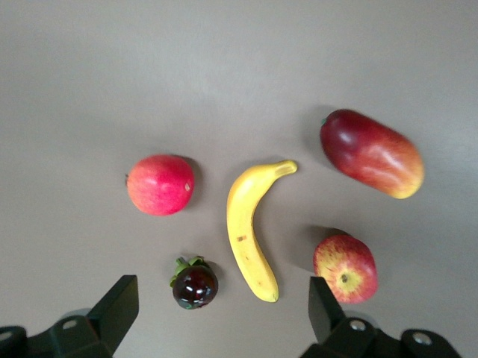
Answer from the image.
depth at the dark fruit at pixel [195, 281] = 38 centimeters
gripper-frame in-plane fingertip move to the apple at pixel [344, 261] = Right by 12 centimeters; down by 4 centimeters
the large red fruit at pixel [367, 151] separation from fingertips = 20 centimeters
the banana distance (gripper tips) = 18 centimeters
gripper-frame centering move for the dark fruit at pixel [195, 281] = Left by 5 centimeters; down by 9 centimeters
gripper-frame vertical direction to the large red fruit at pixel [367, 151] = Up
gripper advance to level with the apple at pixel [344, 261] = 14 centimeters
